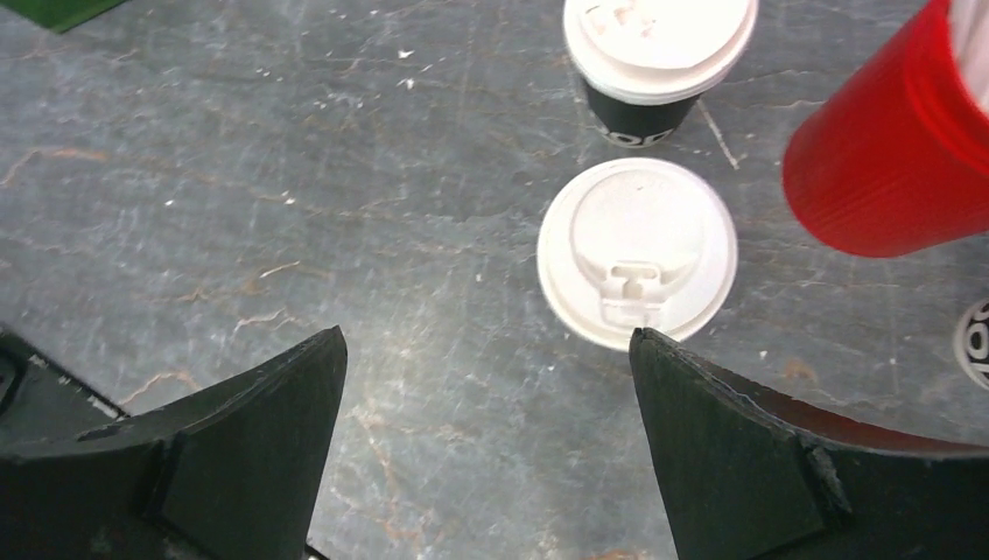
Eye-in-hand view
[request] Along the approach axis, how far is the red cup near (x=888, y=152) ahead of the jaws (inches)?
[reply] 4.0
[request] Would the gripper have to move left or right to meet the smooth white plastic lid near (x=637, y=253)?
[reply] right
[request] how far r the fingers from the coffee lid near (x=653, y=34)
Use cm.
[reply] 17.3
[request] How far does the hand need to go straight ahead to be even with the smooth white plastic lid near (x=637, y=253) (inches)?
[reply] 2.7
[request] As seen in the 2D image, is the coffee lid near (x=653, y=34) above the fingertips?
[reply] yes
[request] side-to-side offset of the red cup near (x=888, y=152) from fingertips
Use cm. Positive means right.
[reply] 17.6
